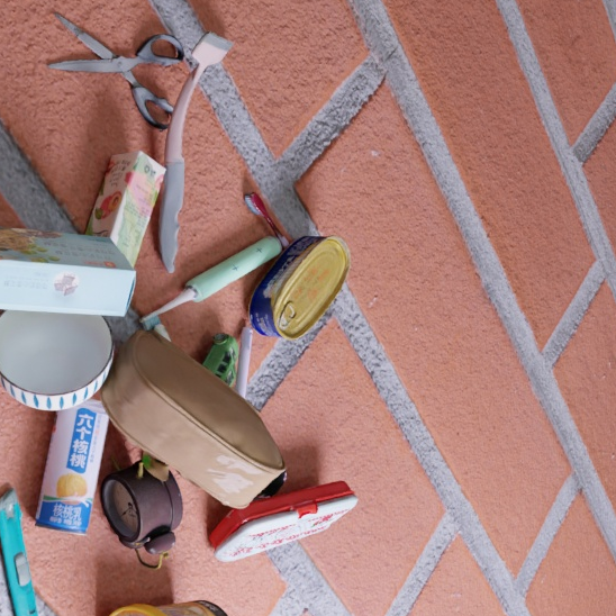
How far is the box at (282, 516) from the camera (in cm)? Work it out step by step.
Opposite edges: (209, 543), (355, 494)
Physical size across the line of sight ~ 18.3 cm
Apparent size = sqrt((355 - 209)**2 + (543 - 494)**2) = 154 px
Focal length ~ 1030 px
Depth = focal length * physical size / apparent size = 1030 * 18.3 / 154 = 122.4 cm
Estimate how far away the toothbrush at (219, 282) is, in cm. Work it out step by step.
Opposite edges: (141, 323), (280, 240)
Physical size across the line of sight ~ 18.2 cm
Apparent size = sqrt((280 - 141)**2 + (323 - 240)**2) = 162 px
Depth = focal length * physical size / apparent size = 1030 * 18.2 / 162 = 115.7 cm
